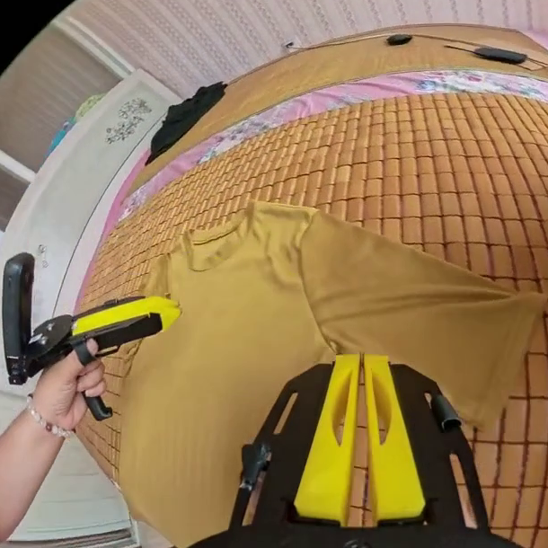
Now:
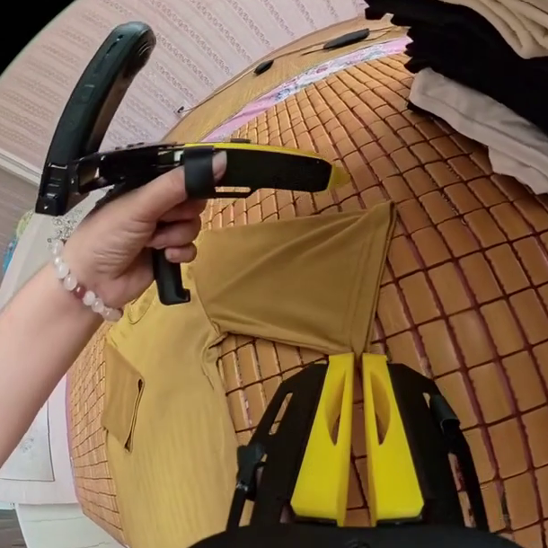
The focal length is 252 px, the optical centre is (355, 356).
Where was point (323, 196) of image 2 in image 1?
[480, 256]
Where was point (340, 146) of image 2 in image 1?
[502, 203]
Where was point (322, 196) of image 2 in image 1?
[478, 255]
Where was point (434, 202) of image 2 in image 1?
out of view
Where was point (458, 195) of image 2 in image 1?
out of view
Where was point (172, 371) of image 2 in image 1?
[240, 357]
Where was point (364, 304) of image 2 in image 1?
[492, 405]
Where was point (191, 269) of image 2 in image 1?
[293, 250]
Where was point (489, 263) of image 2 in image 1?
out of view
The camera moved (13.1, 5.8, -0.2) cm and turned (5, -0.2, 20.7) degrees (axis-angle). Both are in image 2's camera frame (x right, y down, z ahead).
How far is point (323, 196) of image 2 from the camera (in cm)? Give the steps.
In image 1: (480, 256)
Lens distortion: too large to triangulate
Estimated depth ≈ 25.8 cm
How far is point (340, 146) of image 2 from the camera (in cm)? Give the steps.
In image 1: (502, 203)
Lens distortion: too large to triangulate
Estimated depth ≈ 26.8 cm
